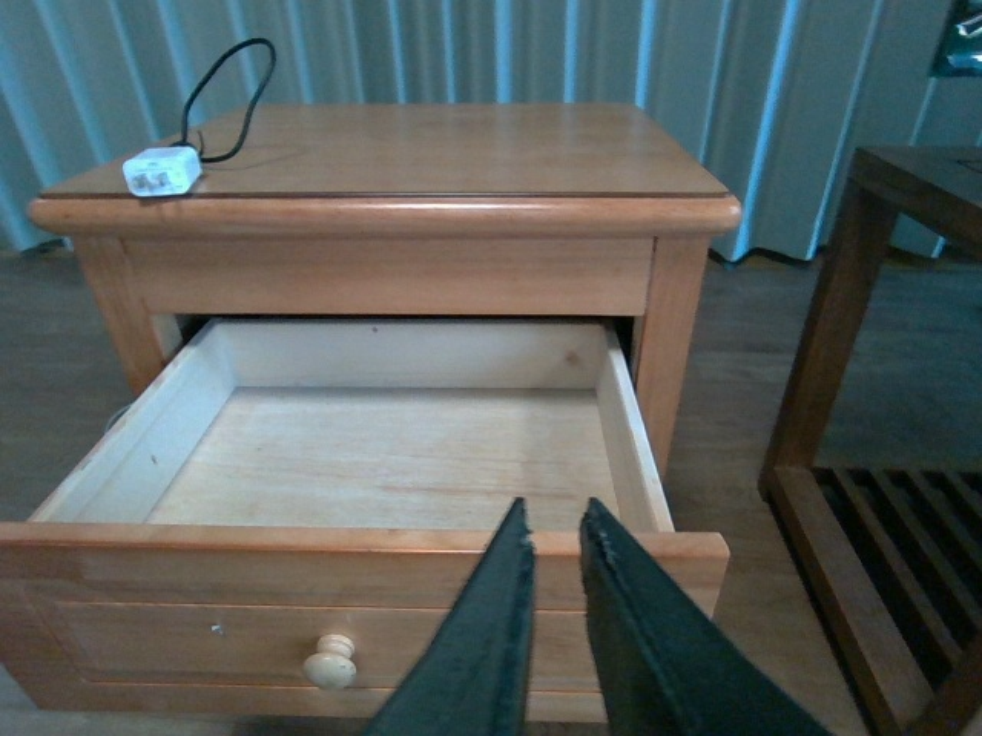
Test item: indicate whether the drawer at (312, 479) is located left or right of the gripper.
left
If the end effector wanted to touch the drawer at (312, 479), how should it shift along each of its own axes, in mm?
left by 144mm, down by 226mm, forward by 280mm
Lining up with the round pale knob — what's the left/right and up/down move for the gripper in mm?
left by 86mm, down by 195mm
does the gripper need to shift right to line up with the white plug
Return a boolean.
false
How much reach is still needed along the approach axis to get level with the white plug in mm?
327mm
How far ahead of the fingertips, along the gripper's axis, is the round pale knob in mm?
104mm
